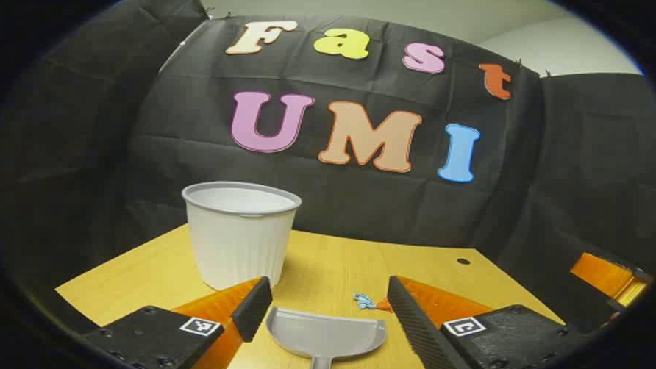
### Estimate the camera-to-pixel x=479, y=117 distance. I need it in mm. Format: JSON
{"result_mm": 679}

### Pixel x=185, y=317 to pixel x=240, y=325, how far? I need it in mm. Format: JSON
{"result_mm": 27}

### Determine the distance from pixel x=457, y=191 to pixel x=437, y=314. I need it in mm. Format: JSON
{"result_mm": 764}

